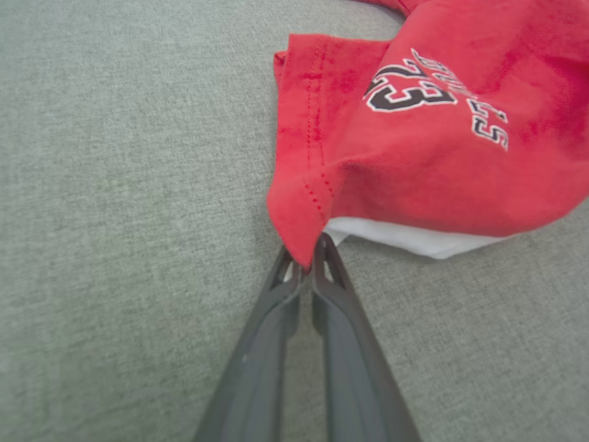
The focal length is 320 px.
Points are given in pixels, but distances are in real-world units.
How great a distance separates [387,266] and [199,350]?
0.214 ft

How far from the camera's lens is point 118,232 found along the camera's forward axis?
10.1cm

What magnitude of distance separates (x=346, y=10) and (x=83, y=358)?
223 millimetres

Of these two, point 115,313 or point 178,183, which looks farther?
point 178,183

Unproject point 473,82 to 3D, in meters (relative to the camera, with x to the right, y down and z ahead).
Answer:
(0.084, -0.065, 0.145)

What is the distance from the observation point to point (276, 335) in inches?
2.63

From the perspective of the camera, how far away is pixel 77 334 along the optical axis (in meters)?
0.087

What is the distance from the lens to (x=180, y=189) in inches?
4.37

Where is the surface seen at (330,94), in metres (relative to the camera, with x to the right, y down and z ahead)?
(0.015, -0.053, 0.133)

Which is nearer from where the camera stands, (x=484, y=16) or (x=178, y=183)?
(x=178, y=183)

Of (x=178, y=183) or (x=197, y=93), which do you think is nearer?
(x=178, y=183)

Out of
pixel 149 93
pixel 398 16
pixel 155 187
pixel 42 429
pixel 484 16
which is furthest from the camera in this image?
pixel 398 16

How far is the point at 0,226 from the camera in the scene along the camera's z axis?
0.096 metres

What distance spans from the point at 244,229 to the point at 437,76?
9.4cm

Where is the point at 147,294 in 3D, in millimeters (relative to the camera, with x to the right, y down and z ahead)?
(-43, 21, 95)

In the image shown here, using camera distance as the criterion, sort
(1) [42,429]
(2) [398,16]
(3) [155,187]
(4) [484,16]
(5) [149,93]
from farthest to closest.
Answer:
(2) [398,16] → (4) [484,16] → (5) [149,93] → (3) [155,187] → (1) [42,429]

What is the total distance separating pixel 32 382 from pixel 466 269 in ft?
0.447

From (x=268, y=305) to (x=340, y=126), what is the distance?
0.079 meters

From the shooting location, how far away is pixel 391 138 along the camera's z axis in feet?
0.320

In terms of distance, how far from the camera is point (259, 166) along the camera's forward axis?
0.395 ft

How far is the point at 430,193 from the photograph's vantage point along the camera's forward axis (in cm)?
9.9

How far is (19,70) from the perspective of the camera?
12.9cm

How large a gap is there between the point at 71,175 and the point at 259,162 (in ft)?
0.210
